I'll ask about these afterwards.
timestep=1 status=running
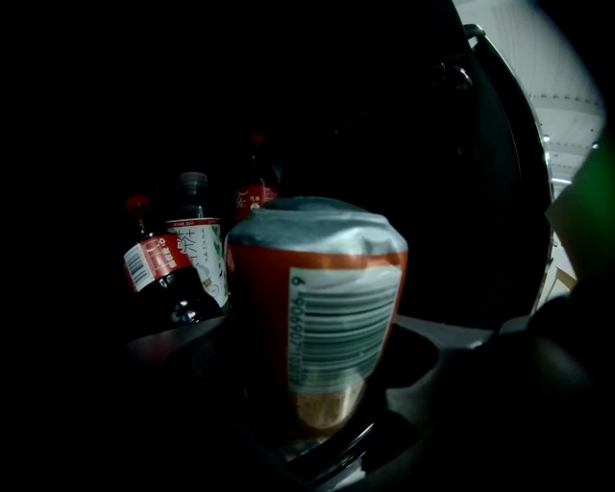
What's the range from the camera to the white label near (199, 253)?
13.2 cm
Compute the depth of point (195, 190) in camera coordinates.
13.8 cm
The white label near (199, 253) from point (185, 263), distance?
3.2 cm
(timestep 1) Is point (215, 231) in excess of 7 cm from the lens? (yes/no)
yes
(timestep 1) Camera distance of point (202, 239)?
13.4 cm
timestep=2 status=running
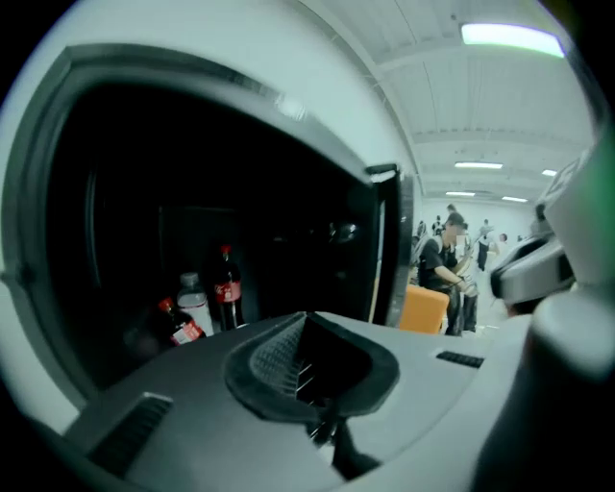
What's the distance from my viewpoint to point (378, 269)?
24.0 cm
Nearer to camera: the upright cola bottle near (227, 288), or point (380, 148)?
the upright cola bottle near (227, 288)
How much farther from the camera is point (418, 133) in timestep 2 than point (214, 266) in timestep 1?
184.6 cm
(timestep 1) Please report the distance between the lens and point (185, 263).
10.3 cm
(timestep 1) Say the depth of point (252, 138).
16.2 cm
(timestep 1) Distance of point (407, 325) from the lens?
7.6 cm
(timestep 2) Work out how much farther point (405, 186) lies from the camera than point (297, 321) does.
11.1 cm
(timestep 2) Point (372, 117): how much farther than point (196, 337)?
91.0 cm
